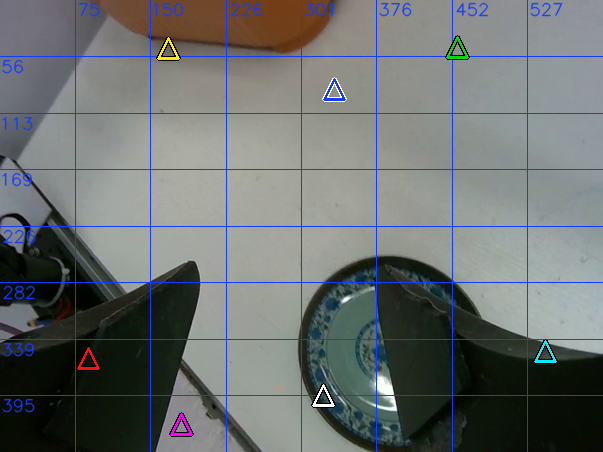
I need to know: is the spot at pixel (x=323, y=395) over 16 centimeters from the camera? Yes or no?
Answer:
Yes.
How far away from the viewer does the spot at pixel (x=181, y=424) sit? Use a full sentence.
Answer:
The spot at pixel (x=181, y=424) lies at roughly 37.0 centimeters from the camera.
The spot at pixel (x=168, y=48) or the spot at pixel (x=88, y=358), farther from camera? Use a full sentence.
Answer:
For the spot at pixel (x=168, y=48) versus the spot at pixel (x=88, y=358), the deeper object is the spot at pixel (x=168, y=48).
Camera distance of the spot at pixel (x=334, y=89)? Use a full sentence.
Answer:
The estimated depth of the spot at pixel (x=334, y=89) from the camera is 38.8 centimeters.
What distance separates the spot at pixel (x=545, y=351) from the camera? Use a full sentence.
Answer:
The camera sees the spot at pixel (x=545, y=351) at a depth of 6.5 centimeters.
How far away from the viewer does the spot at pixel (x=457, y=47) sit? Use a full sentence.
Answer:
The camera's distance to the spot at pixel (x=457, y=47) comes out to 34.1 centimeters.
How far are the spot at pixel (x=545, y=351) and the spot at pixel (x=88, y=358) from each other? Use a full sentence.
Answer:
As the crow flies, the spot at pixel (x=545, y=351) to the spot at pixel (x=88, y=358) is 8.6 centimeters.
